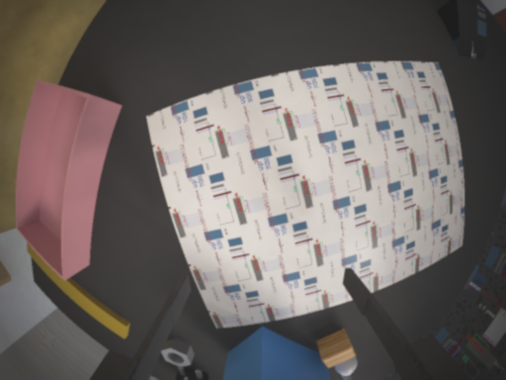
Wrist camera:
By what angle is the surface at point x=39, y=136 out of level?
90°

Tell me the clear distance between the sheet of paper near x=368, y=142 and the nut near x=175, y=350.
4.9cm

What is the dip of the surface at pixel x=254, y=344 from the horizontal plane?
90°

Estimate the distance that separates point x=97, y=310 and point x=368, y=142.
34.1cm

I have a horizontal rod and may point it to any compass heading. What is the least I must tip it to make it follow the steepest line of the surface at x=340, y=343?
90°

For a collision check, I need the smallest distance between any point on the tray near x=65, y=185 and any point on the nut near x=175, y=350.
12.5cm

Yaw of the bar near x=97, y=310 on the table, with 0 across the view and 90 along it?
26°

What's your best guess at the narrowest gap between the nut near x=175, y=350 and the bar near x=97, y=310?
4.9cm

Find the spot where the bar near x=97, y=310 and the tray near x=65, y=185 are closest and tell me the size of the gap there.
4.4cm

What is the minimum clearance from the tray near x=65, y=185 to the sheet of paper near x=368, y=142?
3.2cm

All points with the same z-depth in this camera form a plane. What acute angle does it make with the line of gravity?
82°

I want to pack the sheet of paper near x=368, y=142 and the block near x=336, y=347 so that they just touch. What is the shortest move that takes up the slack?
3.8cm

